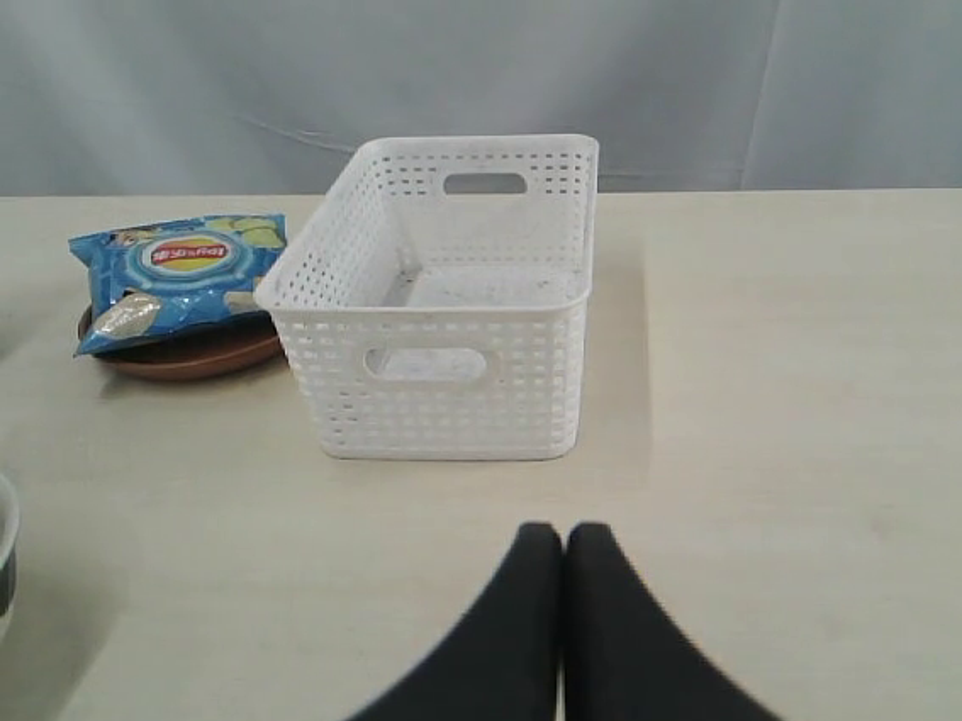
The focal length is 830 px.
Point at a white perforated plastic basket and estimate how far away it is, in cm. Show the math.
Pixel: (447, 331)
Opposite edges: (257, 297), (587, 297)
Apparent span = 587 - 257 = 330 px
Physical span ≈ 14.2 cm
Depth = focal length · physical span / apparent span = 830 · 14.2 / 330 = 35.7 cm
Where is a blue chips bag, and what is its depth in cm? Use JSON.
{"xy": [178, 275], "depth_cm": 48.4}
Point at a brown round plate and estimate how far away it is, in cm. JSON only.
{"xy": [228, 348], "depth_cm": 48.1}
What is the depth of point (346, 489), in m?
0.39
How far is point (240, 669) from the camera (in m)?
0.31
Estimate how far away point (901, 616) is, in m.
0.32
